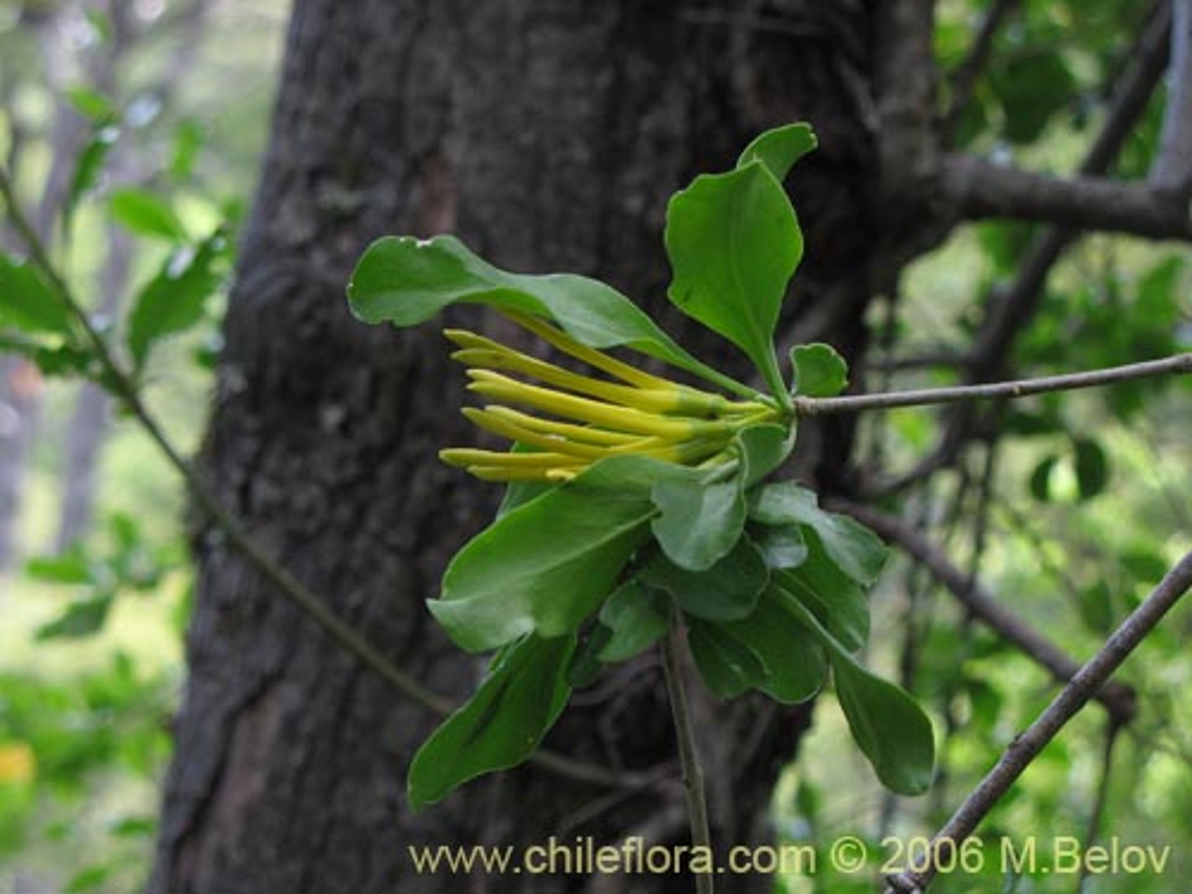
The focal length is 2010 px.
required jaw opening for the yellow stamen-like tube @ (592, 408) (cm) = 0.3
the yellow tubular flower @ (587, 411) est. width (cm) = 2.1
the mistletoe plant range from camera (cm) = 31.4
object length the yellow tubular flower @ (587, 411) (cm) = 5.0
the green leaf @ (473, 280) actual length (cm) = 6.6
